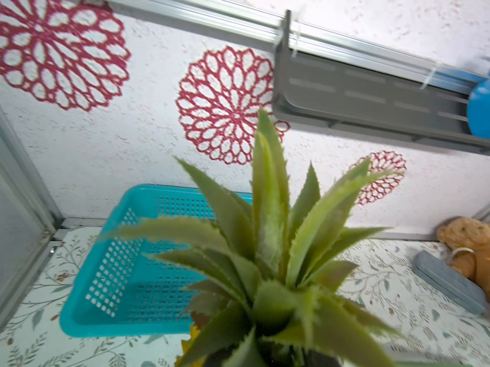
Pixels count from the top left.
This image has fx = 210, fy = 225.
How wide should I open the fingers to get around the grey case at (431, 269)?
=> Approximately 65 mm.
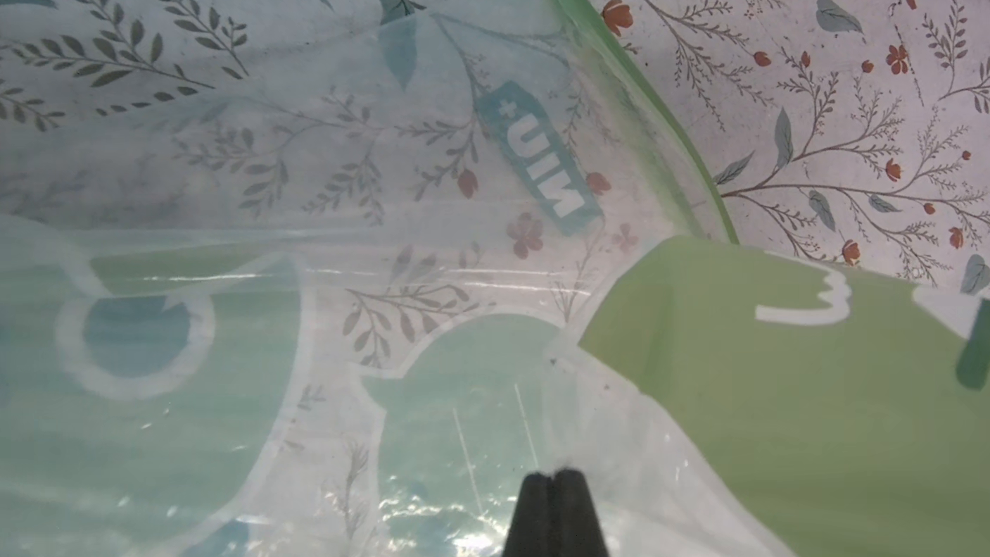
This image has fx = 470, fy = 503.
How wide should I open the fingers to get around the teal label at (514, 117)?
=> Approximately 23 mm.
